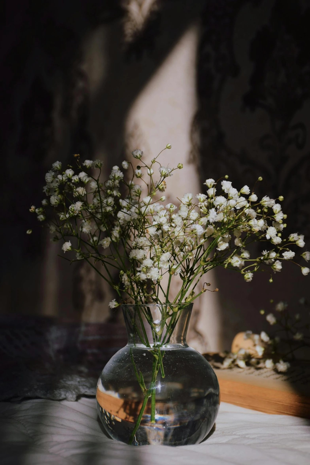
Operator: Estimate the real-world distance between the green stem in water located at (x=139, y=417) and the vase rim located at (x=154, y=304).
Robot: 89 mm
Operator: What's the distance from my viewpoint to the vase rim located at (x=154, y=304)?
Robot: 528 mm
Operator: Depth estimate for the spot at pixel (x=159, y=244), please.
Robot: 536 mm
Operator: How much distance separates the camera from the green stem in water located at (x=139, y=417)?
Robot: 518 mm
